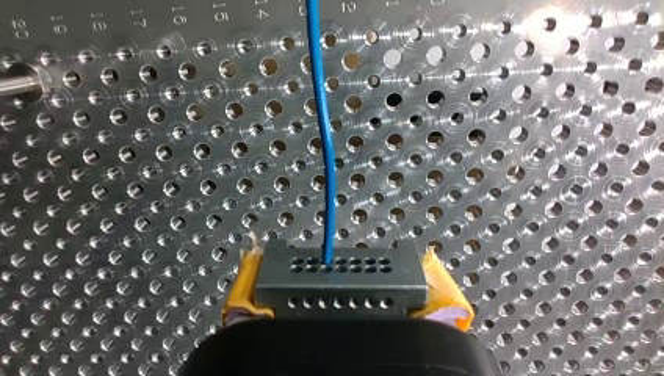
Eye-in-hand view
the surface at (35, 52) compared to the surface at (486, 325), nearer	surface at (35, 52)
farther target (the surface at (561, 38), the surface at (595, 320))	surface at (595, 320)
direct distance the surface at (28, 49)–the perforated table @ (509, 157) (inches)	10
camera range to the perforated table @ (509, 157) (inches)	9
